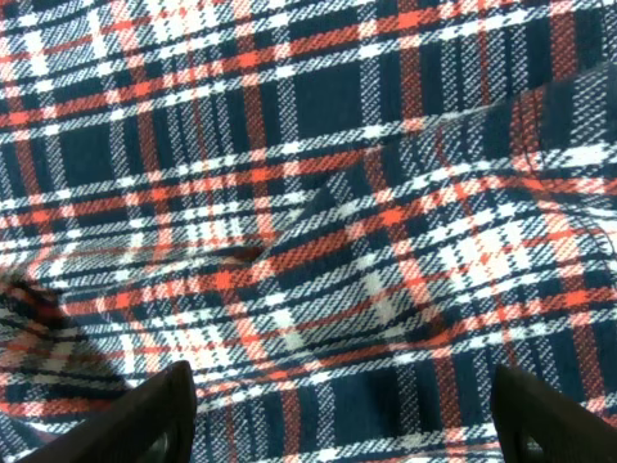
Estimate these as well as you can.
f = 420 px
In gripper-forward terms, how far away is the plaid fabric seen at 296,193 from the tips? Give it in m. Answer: 0.052 m
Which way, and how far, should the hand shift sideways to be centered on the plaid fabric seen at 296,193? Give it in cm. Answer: left by 1.8 cm
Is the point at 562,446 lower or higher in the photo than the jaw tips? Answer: lower
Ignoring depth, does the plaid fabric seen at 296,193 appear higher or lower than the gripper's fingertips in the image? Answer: higher
